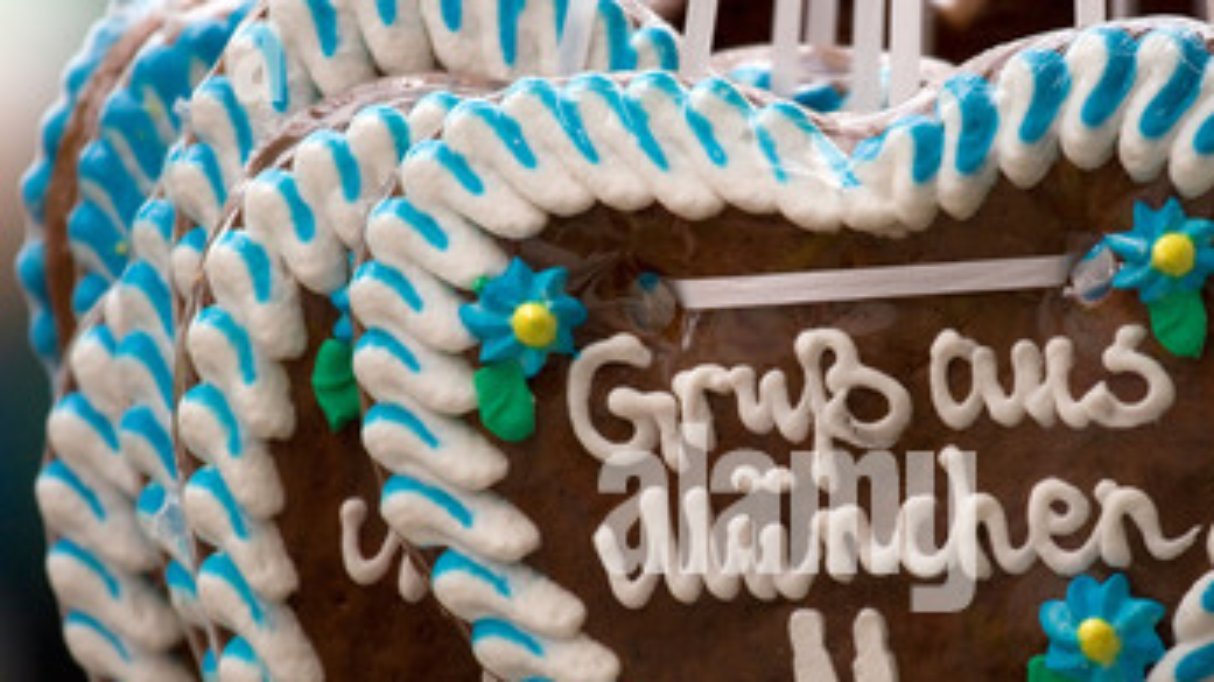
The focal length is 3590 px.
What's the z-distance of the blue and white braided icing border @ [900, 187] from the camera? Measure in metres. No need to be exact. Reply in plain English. The distance between the lens and the blue and white braided icing border @ [900, 187] is 0.56 m.
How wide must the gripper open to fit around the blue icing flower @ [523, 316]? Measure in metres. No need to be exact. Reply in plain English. The real width of the blue icing flower @ [523, 316] is roughly 0.02 m.
